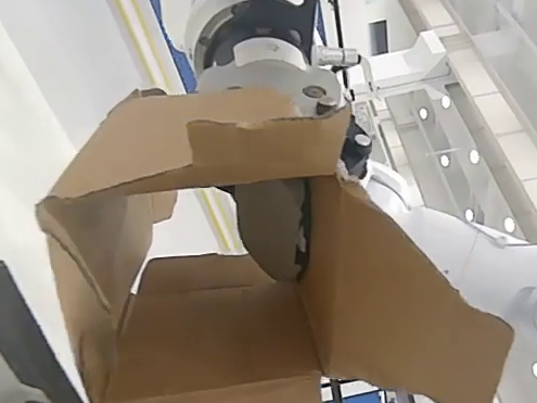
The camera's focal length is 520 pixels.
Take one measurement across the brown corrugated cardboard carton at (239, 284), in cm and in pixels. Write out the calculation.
Actual size: about 10.2 cm
Edge pixels: (74, 345), (398, 227)
Size in the image = sqrt((398 - 74)^2 + (345 - 227)^2) = 345 px
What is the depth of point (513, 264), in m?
0.554
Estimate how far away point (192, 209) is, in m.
3.303
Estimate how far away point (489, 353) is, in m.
0.129
